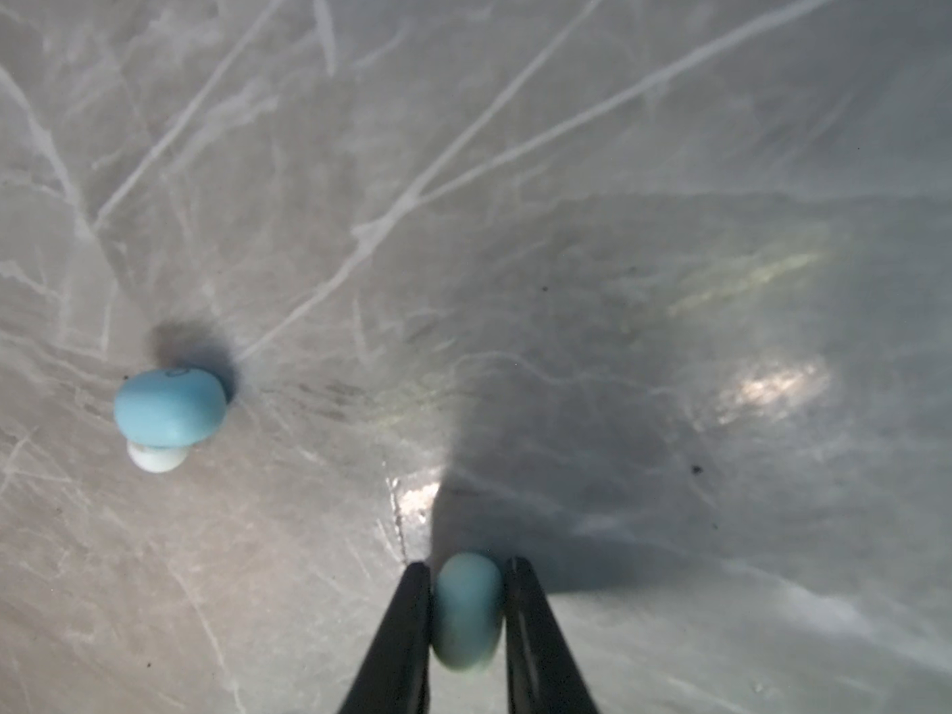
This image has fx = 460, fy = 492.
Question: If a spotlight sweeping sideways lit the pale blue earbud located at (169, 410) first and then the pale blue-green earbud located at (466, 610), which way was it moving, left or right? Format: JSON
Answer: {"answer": "right"}

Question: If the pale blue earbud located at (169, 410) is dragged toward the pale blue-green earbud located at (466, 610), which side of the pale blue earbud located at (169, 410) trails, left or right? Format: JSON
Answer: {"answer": "left"}

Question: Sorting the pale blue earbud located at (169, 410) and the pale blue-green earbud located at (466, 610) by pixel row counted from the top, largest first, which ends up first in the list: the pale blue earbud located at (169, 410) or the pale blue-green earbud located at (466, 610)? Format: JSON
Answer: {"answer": "the pale blue-green earbud"}

